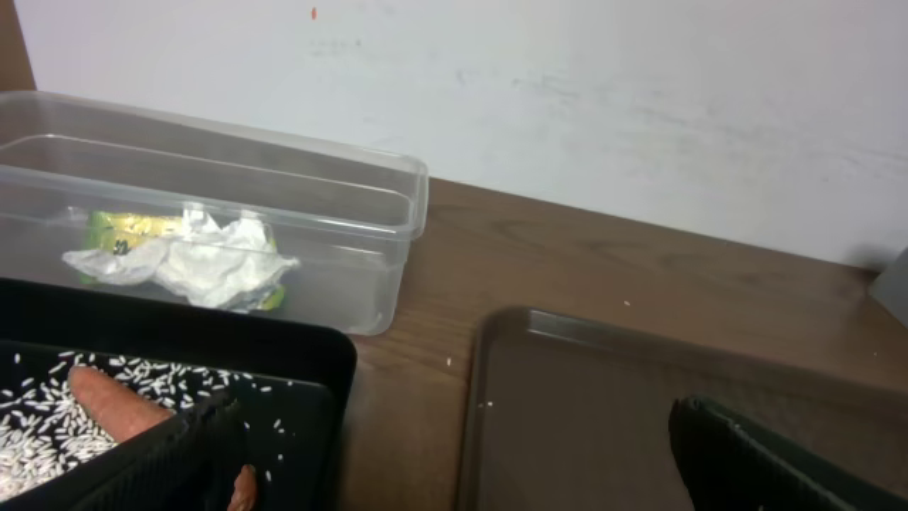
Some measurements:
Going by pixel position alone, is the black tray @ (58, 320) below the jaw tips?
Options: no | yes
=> no
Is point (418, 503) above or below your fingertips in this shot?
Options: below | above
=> below
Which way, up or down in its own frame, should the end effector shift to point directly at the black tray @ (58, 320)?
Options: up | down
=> down
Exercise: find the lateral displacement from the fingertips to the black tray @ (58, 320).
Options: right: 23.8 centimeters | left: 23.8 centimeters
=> left: 23.8 centimeters
